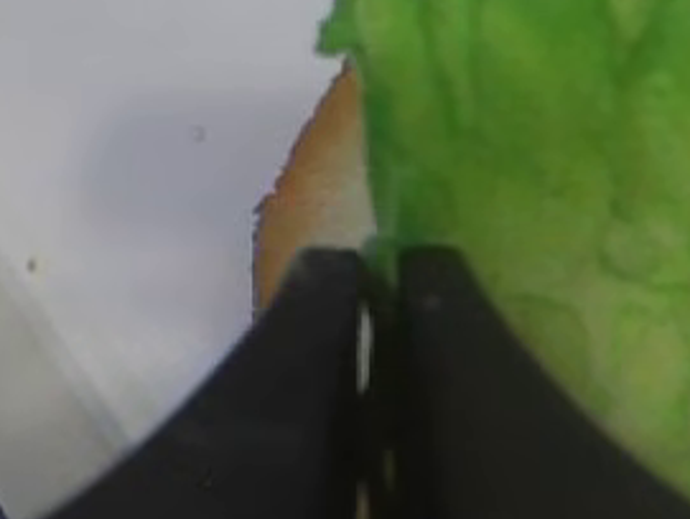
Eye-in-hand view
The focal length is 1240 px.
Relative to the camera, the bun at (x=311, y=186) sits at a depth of 190 mm.
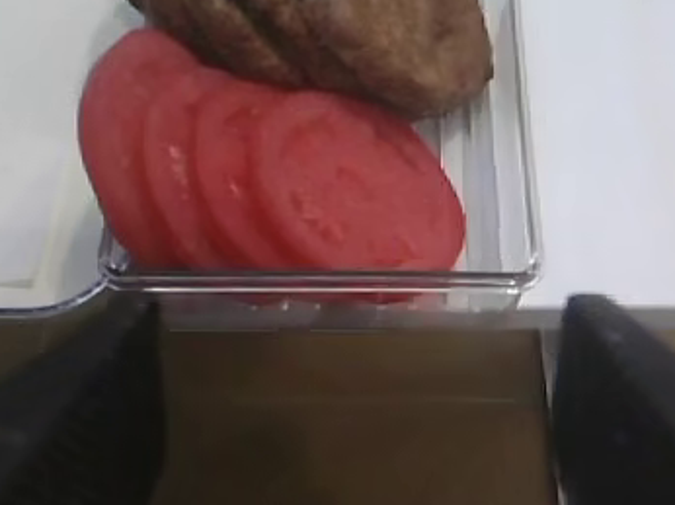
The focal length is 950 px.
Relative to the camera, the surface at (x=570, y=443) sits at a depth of 118 mm.
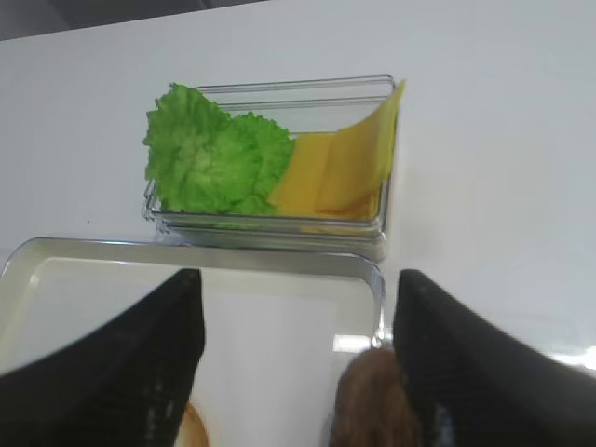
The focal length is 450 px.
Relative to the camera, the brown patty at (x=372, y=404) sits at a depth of 249 mm.
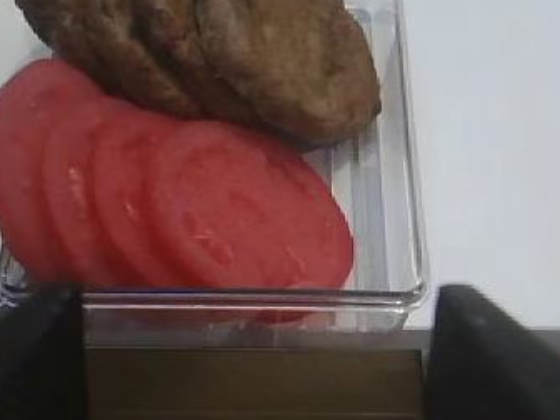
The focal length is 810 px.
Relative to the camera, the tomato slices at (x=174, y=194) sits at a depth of 271 mm.
